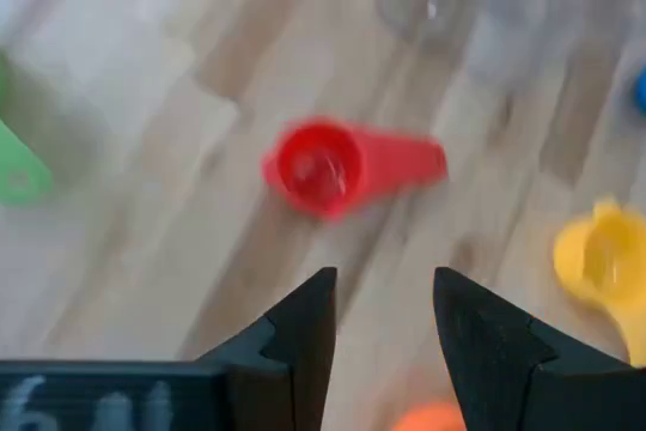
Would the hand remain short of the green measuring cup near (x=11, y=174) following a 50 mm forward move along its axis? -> yes
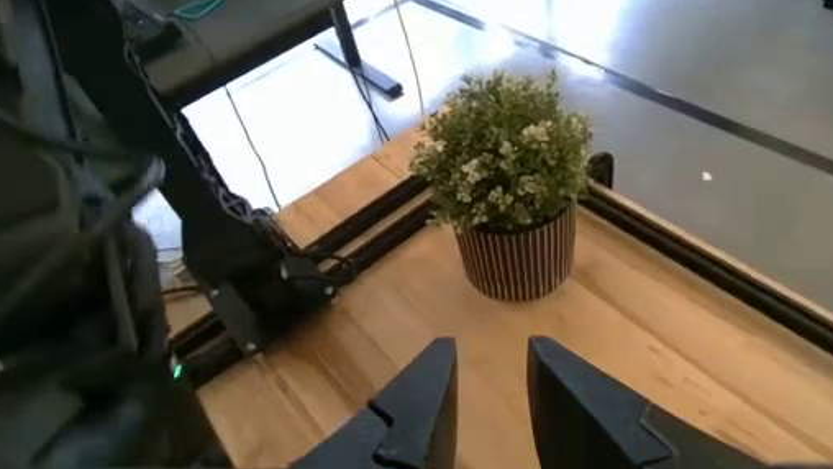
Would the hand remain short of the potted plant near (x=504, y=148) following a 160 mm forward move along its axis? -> yes
